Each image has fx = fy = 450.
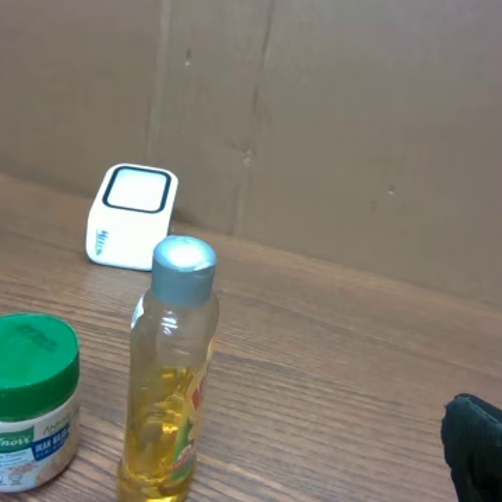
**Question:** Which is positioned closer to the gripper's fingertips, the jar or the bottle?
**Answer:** the bottle

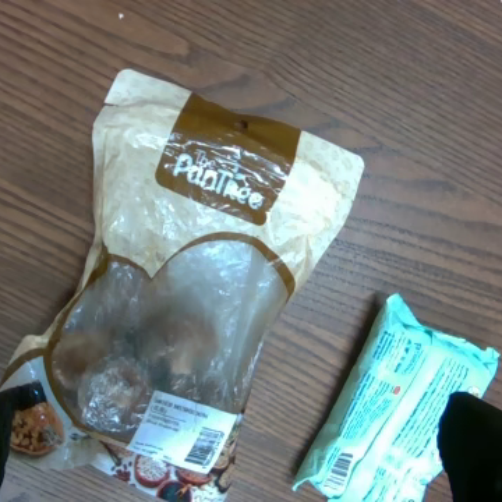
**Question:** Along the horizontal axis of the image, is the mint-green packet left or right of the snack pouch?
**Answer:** right

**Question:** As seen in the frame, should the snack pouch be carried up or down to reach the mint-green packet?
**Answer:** down

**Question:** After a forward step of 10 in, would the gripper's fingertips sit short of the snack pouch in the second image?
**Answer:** nope

